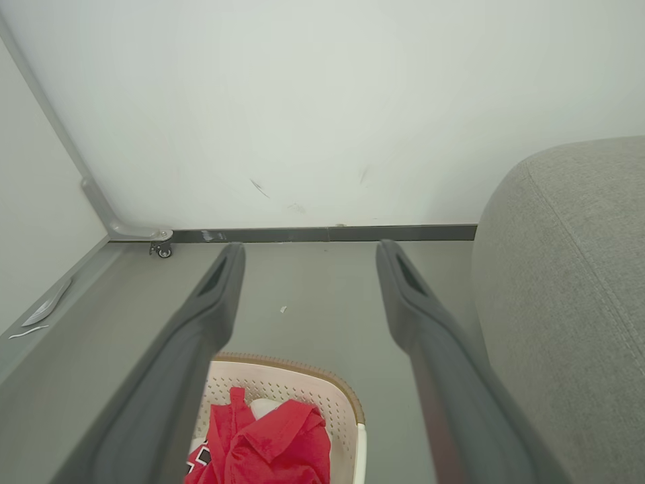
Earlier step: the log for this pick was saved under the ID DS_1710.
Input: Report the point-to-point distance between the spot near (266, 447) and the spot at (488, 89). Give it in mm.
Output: 653
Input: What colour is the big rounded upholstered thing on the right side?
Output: It is grey.
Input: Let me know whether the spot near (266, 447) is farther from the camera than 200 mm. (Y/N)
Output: Y
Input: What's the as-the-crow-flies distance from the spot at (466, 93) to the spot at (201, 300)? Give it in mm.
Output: 656
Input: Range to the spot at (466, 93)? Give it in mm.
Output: 604
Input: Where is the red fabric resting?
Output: In the basket
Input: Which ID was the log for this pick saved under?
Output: The log was saved under the ID DS_1710.
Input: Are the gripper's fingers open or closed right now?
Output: The gripper is open, with a clear gap between its two fingers.
